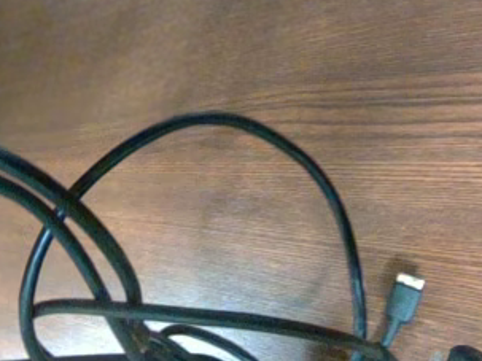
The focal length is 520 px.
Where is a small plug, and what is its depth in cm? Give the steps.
Position in the image: (406, 293)
Opposite edges: (388, 346), (412, 275)
Span in pixels = √((412 - 388)² + (346 - 275)²) = 75 px
Real span ≈ 4.4 cm
Distance = focal length · real span / span in pixels = 520 · 4.4 / 75 = 30.5 cm
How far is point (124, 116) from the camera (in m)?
0.496
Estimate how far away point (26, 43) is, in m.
0.659
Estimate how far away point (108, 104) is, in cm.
51.8
